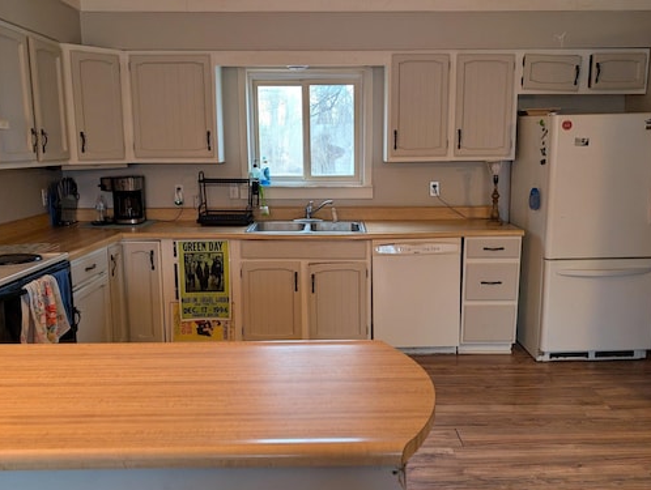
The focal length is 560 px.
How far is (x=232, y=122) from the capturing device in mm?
4069

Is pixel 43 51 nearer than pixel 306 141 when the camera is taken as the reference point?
Yes

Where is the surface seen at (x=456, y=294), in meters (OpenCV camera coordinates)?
(0.87, 0.33, 3.67)

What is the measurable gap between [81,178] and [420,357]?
8.99 feet

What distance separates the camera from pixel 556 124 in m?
3.38

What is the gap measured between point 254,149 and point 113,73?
1.07 meters

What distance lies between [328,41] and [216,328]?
2.12 m

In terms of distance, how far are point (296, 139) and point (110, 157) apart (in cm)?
131

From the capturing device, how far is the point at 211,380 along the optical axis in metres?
1.19

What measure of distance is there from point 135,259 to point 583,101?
335 cm

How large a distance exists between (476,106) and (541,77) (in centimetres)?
49

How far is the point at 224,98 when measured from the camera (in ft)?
13.3

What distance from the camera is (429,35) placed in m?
3.86

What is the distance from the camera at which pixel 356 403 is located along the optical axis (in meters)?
1.07

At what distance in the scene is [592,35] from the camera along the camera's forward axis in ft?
12.7

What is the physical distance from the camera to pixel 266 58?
3867mm

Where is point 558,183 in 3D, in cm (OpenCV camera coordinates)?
(144, -38, 343)

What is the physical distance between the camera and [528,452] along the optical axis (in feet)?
8.38

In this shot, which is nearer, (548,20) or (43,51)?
(43,51)

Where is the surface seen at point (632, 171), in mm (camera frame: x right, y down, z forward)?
(1893, -452, 3422)
